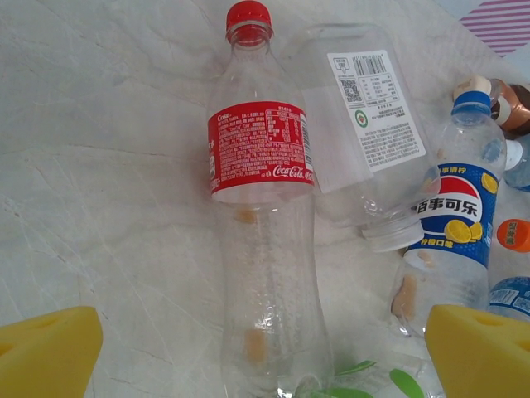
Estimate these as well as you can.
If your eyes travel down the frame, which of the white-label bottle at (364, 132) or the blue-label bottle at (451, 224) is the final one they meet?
The blue-label bottle.

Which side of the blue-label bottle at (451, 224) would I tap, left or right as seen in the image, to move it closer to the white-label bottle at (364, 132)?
Right.

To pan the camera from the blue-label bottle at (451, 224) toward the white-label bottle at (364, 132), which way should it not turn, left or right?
Right.

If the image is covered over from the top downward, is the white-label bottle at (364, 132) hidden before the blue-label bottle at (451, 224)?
Yes.

